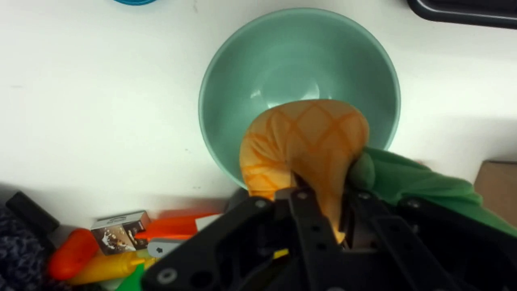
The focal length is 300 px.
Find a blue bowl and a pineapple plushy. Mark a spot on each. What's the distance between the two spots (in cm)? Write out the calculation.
Blue bowl: pixel (242, 72), depth ≈ 27.5 cm
Pineapple plushy: pixel (311, 129), depth ≈ 15.0 cm
Difference across the image ≈ 7.3 cm
Depth difference = 27.5 - 15.0 = 12.5 cm
Straight-line distance = √(difference across the image² + depth difference²) = √(7.3² + 12.5²) = 14.5 cm
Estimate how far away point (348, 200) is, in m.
0.128
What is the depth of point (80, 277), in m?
0.412
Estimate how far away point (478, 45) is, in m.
0.300
